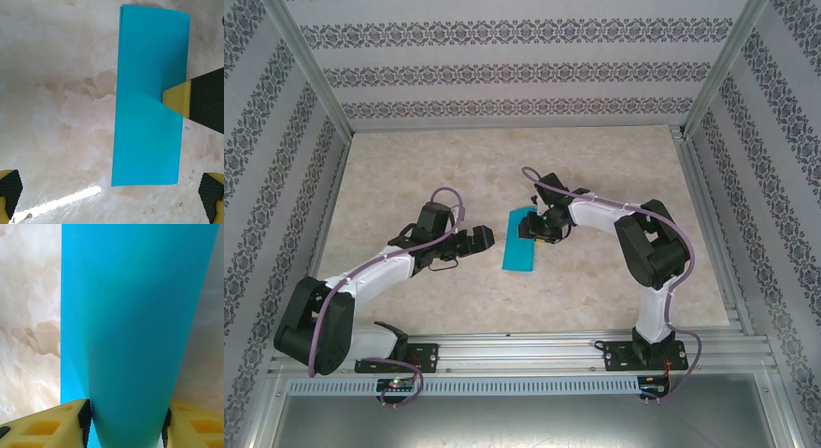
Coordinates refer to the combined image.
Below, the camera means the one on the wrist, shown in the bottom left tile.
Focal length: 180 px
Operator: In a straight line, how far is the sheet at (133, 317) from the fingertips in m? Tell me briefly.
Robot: Distance from the fingertips to the sheet at (133, 317): 0.047 metres.
